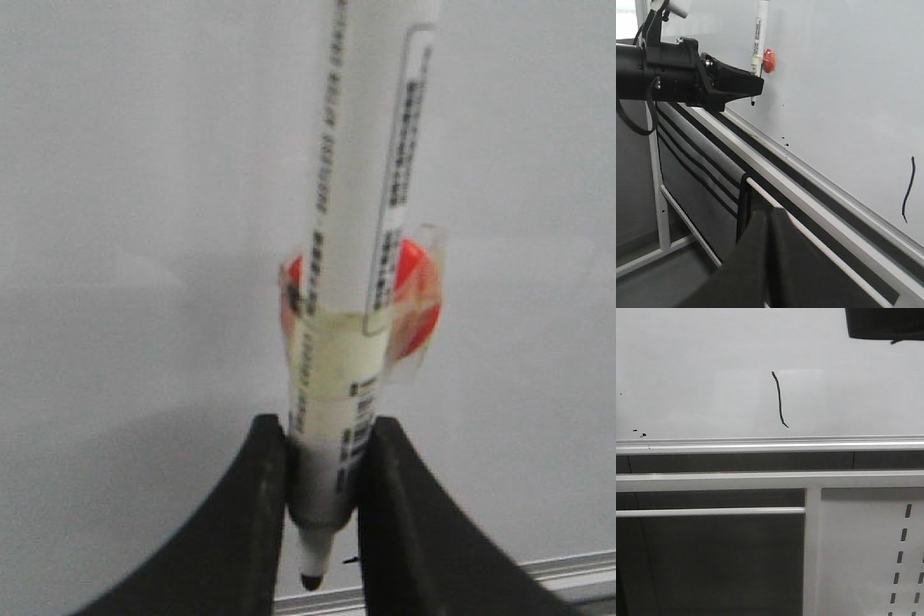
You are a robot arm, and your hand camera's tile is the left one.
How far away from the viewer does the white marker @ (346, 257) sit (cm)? 8.8
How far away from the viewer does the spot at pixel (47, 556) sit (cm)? 17.1
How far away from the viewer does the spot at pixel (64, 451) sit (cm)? 15.8
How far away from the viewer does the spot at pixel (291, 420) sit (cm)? 10.6
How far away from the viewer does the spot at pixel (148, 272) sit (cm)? 14.1
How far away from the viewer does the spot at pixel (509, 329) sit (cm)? 16.5
